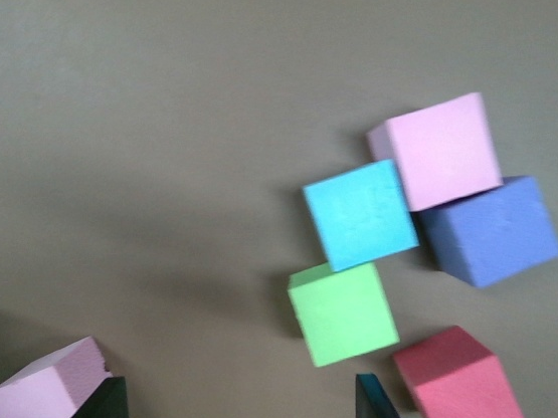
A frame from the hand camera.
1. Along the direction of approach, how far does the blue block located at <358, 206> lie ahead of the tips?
About 10.5 cm, forward only.
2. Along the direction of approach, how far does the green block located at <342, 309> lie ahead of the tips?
About 10.4 cm, forward only.
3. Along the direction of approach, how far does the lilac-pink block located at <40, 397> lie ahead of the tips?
About 11.7 cm, forward only.
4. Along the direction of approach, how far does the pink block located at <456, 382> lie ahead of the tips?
About 10.0 cm, forward only.
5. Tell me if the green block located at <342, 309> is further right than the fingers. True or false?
True
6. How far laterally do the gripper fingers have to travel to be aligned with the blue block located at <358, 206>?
Looks like 7.3 cm to the right.
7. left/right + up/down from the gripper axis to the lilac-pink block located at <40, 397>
You'd move 15.7 cm to the left and 7.2 cm down.
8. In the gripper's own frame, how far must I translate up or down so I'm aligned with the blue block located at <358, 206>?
The TCP, moving up or down in the gripper's frame to center on the blue block located at <358, 206>, needs to go 7.0 cm up.
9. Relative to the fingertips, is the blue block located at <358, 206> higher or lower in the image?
In the image, the blue block located at <358, 206> appears higher than the fingertips.
